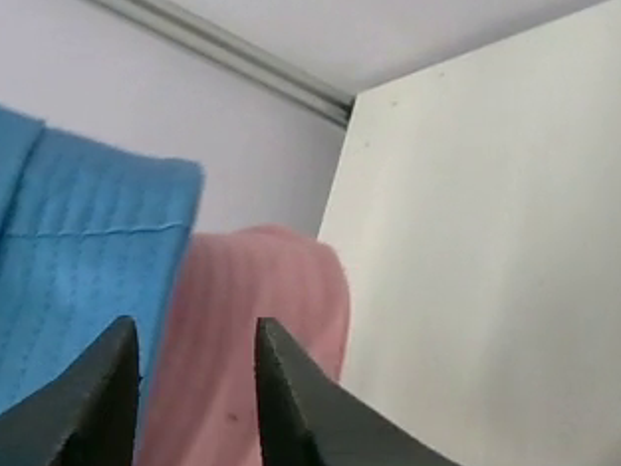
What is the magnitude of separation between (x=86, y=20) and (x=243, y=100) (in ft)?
0.65

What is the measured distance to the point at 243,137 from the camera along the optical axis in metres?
0.89

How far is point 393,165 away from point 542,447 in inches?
13.41

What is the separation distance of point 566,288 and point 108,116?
1.575 feet

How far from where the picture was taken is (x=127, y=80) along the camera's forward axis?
81.0cm

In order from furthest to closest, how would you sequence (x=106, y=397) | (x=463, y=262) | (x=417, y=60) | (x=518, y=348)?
(x=417, y=60) → (x=463, y=262) → (x=518, y=348) → (x=106, y=397)

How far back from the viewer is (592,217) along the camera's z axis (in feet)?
1.85

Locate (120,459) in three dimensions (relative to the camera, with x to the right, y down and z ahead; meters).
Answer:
(-0.032, 0.038, 0.126)

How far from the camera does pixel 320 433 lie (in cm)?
9.2

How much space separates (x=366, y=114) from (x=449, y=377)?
0.35 m

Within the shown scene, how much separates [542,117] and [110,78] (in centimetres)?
42.9

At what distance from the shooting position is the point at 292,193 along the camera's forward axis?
0.92 metres

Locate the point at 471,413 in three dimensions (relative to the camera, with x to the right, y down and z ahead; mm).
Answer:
(116, 133, 588)

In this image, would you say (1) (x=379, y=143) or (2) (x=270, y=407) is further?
(1) (x=379, y=143)

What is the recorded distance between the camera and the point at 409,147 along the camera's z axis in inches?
30.62

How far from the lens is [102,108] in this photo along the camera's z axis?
2.599 feet

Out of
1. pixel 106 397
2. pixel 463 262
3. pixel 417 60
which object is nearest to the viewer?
pixel 106 397

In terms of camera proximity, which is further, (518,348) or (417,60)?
(417,60)

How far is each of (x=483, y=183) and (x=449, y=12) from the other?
16.1cm

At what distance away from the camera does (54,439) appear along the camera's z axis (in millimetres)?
85

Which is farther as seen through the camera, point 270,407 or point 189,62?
point 189,62

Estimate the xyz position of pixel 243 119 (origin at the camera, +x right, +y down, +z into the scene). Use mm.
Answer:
(-78, -129, 887)

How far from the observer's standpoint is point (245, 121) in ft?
2.91
